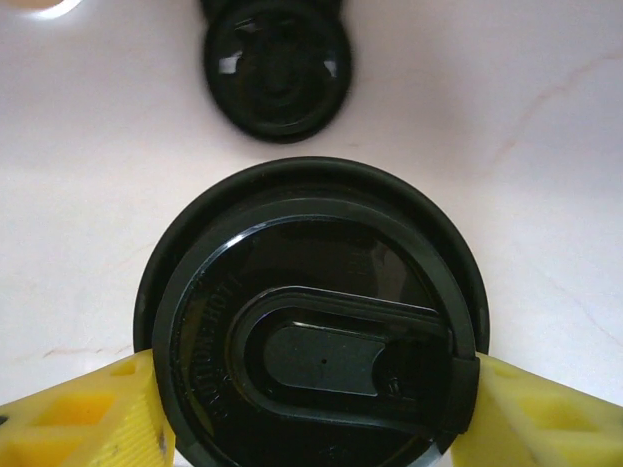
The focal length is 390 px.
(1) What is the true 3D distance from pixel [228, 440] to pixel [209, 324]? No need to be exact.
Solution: roughly 3 cm
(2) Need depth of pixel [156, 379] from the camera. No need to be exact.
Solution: roughly 8 cm
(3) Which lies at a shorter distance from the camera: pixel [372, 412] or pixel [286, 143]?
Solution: pixel [372, 412]
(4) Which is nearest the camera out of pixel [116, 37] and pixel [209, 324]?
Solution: pixel [209, 324]
